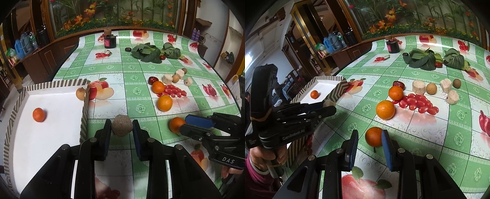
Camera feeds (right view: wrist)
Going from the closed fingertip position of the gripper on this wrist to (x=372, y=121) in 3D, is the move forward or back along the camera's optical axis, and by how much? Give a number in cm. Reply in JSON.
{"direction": "forward", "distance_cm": 4.9}

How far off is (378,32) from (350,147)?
1.375 metres

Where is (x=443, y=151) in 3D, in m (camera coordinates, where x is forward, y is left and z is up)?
(0.095, -0.110, -0.063)

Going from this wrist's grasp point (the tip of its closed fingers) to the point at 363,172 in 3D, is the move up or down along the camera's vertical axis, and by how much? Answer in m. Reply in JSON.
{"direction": "down", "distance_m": 0.059}

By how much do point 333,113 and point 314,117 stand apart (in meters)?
0.046

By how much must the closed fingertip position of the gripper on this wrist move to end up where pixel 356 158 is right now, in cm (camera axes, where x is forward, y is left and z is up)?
(0.9, 2.1, -4.4)

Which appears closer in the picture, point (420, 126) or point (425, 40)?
point (420, 126)

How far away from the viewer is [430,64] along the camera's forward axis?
0.726 ft

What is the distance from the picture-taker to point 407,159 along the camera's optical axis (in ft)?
0.207

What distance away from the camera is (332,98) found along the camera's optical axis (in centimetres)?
24.9

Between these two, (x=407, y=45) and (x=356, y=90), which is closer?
(x=356, y=90)

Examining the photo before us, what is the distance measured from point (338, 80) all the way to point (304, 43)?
4663mm

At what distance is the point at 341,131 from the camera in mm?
187

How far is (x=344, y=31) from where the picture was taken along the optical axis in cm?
111.0

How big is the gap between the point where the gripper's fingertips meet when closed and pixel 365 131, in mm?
42

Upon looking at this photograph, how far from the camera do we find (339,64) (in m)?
1.525

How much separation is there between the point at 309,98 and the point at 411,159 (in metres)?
0.393

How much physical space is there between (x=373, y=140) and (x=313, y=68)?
4054mm

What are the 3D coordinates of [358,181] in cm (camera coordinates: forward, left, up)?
(11.0, 1.5, -10.9)

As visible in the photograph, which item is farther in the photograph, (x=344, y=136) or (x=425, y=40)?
(x=425, y=40)

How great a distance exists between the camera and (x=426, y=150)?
109mm

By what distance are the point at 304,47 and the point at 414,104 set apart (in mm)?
4767

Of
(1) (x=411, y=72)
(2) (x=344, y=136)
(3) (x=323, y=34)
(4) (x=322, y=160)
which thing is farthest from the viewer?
(3) (x=323, y=34)

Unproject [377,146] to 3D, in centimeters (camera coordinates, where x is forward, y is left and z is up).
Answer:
(12.9, -1.3, -5.4)

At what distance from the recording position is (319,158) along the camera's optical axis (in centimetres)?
6.8

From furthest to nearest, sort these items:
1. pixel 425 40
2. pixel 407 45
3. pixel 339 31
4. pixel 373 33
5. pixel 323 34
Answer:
1. pixel 323 34
2. pixel 339 31
3. pixel 373 33
4. pixel 407 45
5. pixel 425 40

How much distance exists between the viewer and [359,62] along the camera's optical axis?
0.434 m
